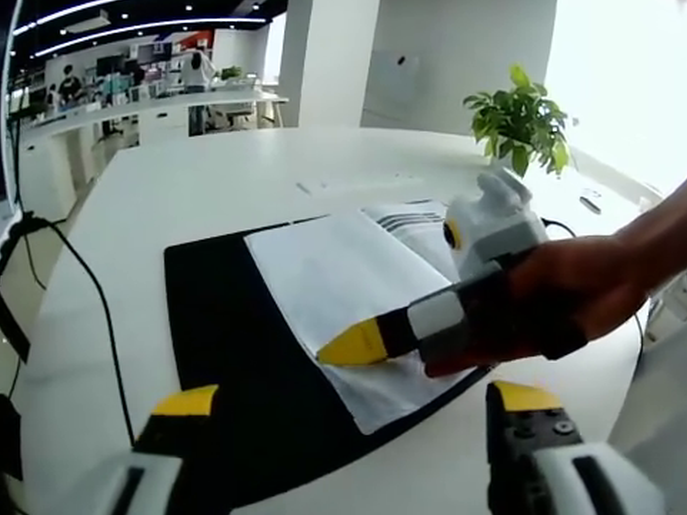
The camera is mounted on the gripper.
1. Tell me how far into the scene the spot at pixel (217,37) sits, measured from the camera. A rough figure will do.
505 cm
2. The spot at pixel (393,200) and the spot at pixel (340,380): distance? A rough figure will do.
39 cm
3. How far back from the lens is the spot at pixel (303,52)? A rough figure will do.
234 cm
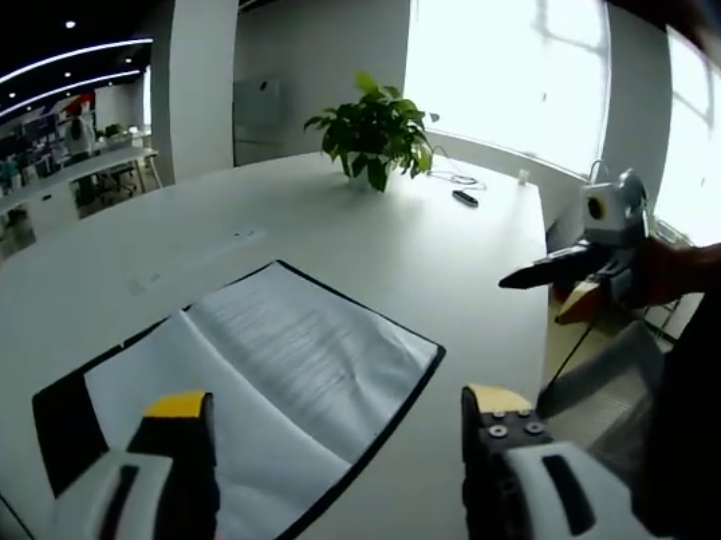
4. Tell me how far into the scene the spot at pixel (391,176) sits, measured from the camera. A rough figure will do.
110 cm
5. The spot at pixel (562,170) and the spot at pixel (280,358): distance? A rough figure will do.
240 cm
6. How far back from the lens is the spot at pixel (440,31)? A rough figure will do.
171 cm
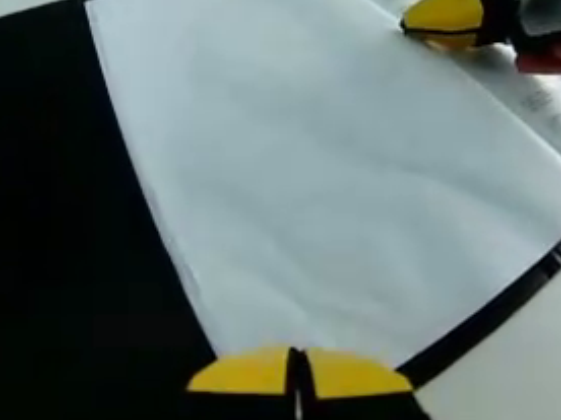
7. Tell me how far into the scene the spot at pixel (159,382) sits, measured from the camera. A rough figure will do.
12 cm
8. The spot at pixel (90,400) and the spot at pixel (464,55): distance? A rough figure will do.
27 cm
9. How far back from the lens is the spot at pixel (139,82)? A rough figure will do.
21 cm
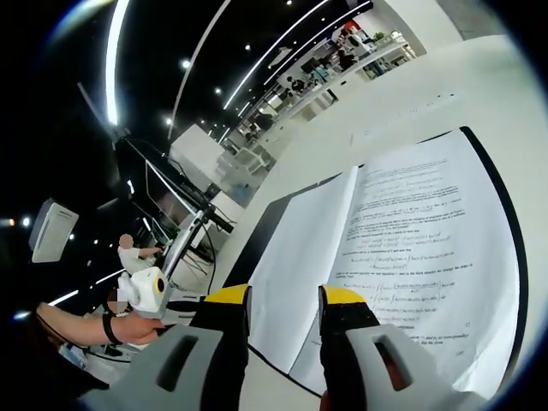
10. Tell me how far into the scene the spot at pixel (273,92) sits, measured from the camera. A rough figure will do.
443 cm
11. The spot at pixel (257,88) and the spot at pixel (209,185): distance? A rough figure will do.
316 cm
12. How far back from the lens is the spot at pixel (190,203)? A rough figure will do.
52 cm
